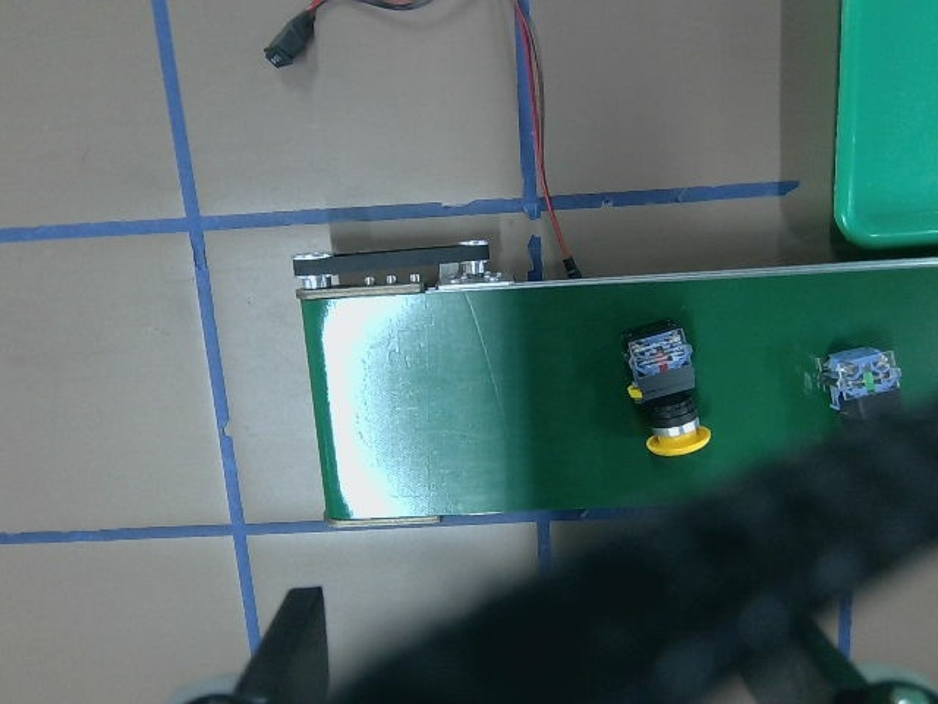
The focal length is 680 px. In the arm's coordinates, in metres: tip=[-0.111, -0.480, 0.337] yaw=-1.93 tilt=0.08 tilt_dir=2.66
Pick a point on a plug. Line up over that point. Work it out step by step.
Plug: pixel (287, 44)
Spot straight below the gripper: (499, 361)
Gap right in the image ≈ -0.130 m
Gap up in the image ≈ 0.202 m
Image right, in the arm's axes = (cos(yaw), sin(yaw)) = (cos(-1.93), sin(-1.93)) = (-0.352, -0.936)
Image up, in the arm's axes = (-sin(yaw), cos(yaw)) = (0.936, -0.352)
Move = gap right × image right + gap up × image up = -0.130 × (-0.352, -0.936) + 0.202 × (0.936, -0.352) = (0.235, 0.051) m
Goal = tip + move = (-0.111, -0.480) + (0.235, 0.051) = (0.124, -0.429) m
Distance to move = √(0.235² + 0.051²) = 0.240 m
Lined up already (within 0.02 m)? 0.240 ≥ 0.02, so no
